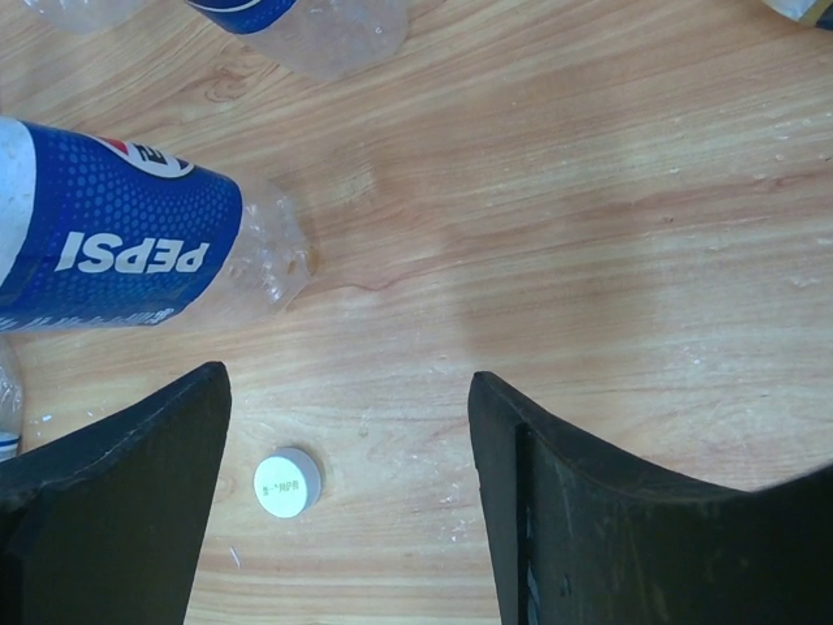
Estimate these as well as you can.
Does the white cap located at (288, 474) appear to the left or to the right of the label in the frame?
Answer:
right
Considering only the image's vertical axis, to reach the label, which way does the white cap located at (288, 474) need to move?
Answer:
up
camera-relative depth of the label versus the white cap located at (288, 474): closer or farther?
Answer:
closer
